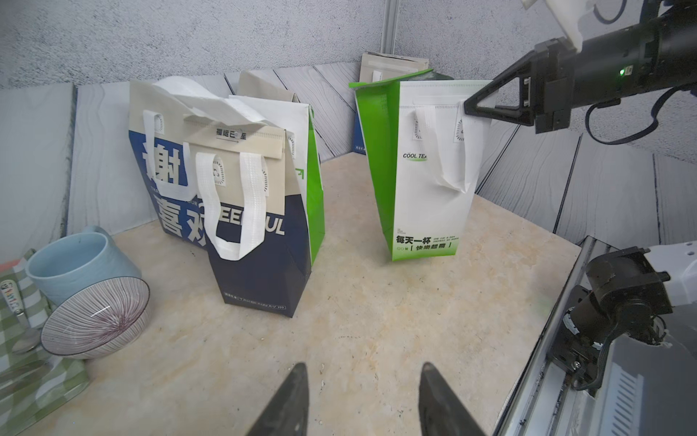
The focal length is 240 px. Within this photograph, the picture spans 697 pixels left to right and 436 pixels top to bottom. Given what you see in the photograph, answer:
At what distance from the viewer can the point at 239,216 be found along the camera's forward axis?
0.296m

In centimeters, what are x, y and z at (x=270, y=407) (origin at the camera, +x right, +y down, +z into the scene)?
(-2.5, 4.8, 7.0)

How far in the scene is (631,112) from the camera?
1.606 ft

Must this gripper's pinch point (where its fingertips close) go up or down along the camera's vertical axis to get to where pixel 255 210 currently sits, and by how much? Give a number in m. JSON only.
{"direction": "up", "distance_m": 0.070}

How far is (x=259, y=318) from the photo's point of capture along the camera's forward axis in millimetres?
387

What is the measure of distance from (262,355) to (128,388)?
0.519 ft

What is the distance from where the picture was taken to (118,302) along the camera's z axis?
0.347 m

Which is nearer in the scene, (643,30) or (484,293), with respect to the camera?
(643,30)

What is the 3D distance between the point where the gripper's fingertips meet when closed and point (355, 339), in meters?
0.306

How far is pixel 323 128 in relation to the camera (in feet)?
2.492

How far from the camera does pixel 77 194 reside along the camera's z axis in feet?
1.440

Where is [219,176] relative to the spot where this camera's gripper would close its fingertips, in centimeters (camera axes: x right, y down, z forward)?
(-15.7, -10.7, 18.4)

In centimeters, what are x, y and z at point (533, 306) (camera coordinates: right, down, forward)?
(33.5, 13.5, 46.1)

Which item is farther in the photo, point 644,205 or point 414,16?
point 414,16

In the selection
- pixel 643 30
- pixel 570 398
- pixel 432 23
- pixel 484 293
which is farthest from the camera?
pixel 432 23

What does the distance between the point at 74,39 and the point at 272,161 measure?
1.365 feet

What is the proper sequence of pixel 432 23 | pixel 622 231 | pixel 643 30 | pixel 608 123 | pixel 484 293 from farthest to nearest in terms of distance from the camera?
1. pixel 432 23
2. pixel 622 231
3. pixel 608 123
4. pixel 484 293
5. pixel 643 30

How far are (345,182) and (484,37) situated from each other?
48.6 cm

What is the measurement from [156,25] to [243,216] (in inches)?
16.28

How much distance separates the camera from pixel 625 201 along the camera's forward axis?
1.796ft

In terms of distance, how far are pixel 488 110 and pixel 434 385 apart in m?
0.314

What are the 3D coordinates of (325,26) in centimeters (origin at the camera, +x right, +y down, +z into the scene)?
(-8.2, -49.9, 63.9)

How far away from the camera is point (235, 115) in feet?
0.772

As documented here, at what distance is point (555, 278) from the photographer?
1.684 feet

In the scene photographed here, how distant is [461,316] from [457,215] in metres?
0.171

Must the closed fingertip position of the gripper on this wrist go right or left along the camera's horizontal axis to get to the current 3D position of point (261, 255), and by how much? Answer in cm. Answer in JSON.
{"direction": "left", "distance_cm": 12.3}

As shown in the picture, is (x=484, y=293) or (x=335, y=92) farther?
(x=335, y=92)
